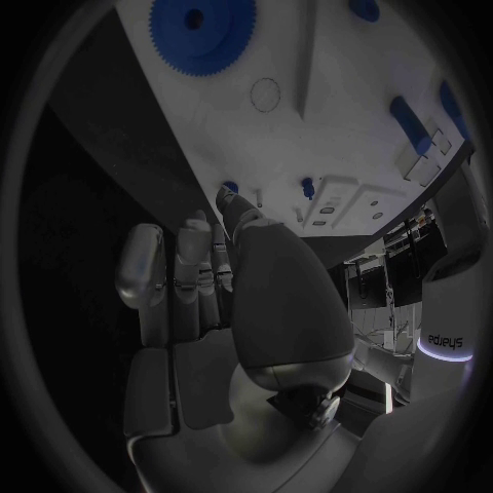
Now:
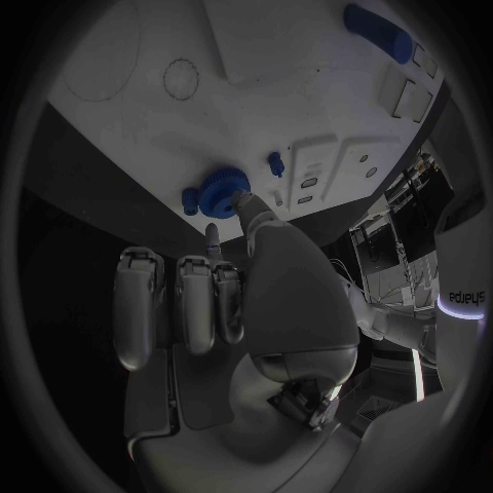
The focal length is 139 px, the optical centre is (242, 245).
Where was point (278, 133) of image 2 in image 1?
[317, 165]
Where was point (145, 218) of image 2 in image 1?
[176, 195]
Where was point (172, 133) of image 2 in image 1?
[238, 132]
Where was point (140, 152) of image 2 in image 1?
[202, 135]
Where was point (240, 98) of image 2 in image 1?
[301, 130]
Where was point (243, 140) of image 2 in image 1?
[290, 161]
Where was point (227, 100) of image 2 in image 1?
[291, 127]
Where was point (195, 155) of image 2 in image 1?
[249, 158]
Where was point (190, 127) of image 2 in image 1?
[255, 135]
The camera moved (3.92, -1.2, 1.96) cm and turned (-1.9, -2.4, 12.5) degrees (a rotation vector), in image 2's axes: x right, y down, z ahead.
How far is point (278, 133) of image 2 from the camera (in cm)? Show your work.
In image 1: (317, 165)
Lens distortion: too large to triangulate
Estimated depth: about 10.8 cm
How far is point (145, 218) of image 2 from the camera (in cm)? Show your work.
In image 1: (176, 195)
Lens distortion: too large to triangulate
Estimated depth: about 16.8 cm
